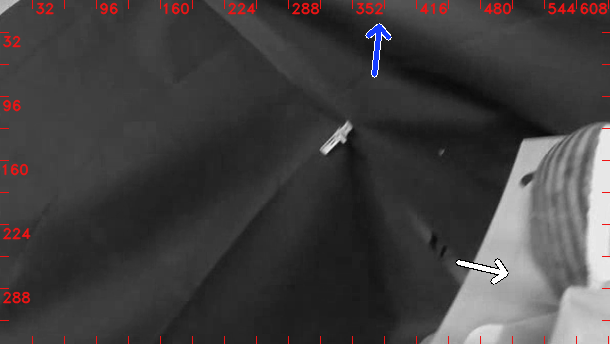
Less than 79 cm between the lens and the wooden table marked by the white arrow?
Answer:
yes
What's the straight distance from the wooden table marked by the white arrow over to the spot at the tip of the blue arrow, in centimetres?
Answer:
66.0
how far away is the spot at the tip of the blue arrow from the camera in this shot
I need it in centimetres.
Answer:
70.4
